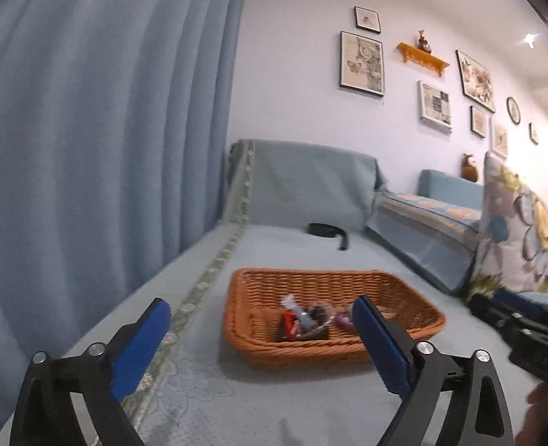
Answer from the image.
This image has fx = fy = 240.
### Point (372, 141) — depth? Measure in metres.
1.302m.

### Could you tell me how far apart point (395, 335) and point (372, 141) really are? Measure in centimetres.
145.6cm.

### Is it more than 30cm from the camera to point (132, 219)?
Yep.

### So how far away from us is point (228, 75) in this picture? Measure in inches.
42.1in.

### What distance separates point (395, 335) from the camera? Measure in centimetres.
7.5cm.

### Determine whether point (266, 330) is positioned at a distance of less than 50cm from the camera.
Yep.

